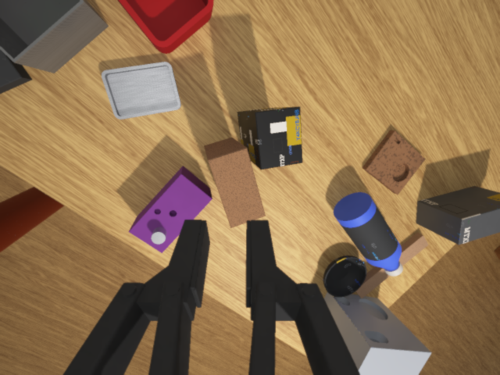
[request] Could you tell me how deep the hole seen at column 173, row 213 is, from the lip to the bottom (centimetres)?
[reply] ~1 cm
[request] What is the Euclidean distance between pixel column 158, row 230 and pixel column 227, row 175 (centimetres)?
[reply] ~12 cm
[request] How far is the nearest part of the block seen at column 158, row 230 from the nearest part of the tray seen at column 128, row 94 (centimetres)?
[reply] ~7 cm
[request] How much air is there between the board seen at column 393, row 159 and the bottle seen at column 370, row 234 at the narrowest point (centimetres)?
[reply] ~3 cm
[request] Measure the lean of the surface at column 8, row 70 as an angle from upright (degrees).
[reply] ~90°
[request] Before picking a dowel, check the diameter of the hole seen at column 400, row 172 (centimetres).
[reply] ~3 cm
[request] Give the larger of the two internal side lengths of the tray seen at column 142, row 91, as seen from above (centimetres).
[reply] ~7 cm
